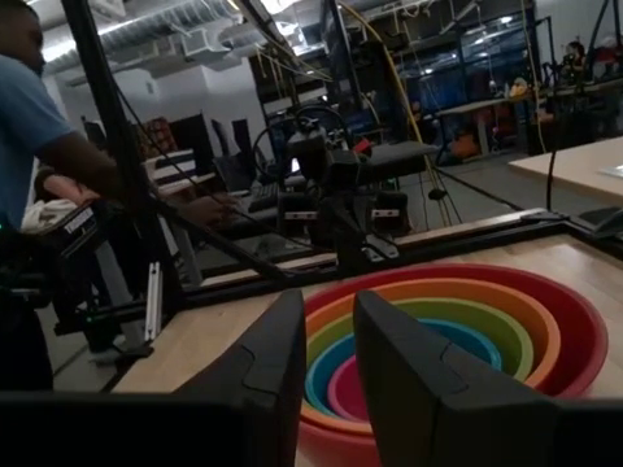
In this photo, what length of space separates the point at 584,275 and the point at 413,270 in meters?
0.28

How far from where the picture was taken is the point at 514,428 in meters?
0.04

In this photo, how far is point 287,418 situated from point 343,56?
1374 millimetres

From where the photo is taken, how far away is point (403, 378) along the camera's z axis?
0.07 m

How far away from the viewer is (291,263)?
858 mm

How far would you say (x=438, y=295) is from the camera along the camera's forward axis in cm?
42.6

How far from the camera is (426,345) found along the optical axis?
7.5 centimetres

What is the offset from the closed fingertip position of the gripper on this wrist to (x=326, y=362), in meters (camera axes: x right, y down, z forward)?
(0.010, 0.102, 0.285)

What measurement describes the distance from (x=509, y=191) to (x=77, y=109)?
3.21 metres

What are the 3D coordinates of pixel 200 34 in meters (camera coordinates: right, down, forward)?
(-0.870, -1.554, 3.226)

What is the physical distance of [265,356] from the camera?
0.228 feet

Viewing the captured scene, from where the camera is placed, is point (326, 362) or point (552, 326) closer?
point (552, 326)

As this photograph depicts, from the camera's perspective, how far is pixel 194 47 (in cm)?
323.7

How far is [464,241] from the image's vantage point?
2.455 ft

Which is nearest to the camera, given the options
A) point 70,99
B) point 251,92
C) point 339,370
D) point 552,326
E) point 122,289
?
point 552,326

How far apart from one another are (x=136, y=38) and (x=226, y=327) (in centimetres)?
297.0

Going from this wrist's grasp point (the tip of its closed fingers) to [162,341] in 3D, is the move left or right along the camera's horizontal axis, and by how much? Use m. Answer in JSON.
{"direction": "left", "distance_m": 0.253}

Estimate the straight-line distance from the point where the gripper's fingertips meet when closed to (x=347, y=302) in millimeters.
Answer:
344

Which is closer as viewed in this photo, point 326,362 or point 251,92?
point 326,362

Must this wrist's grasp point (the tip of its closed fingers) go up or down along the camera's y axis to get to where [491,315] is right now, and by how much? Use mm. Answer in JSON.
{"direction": "down", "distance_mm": 51}

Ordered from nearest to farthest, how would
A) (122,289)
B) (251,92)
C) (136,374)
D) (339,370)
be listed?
1. (339,370)
2. (136,374)
3. (122,289)
4. (251,92)

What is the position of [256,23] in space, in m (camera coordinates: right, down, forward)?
(-0.400, -1.502, 2.991)

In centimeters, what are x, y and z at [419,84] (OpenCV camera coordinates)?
(100.5, -139.1, 400.7)

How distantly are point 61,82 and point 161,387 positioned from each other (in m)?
3.21

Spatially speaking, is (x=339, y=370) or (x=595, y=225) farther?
(x=595, y=225)

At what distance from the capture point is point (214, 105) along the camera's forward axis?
354.1 centimetres

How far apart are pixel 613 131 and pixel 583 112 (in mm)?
291
